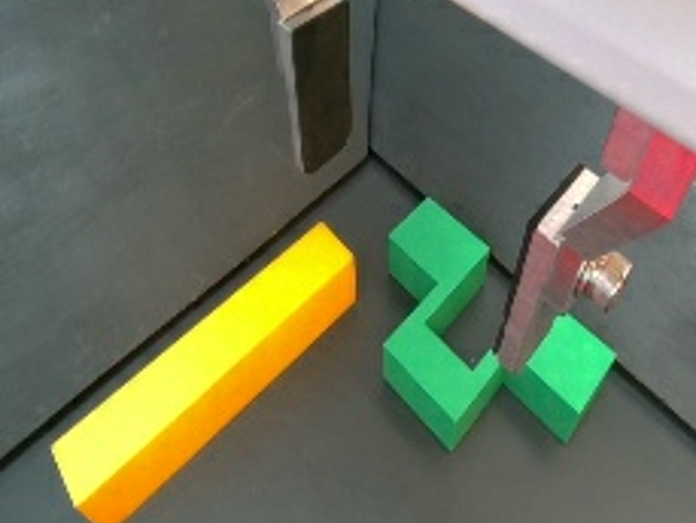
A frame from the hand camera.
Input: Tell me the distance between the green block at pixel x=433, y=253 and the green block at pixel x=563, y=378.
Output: approximately 4.3 inches
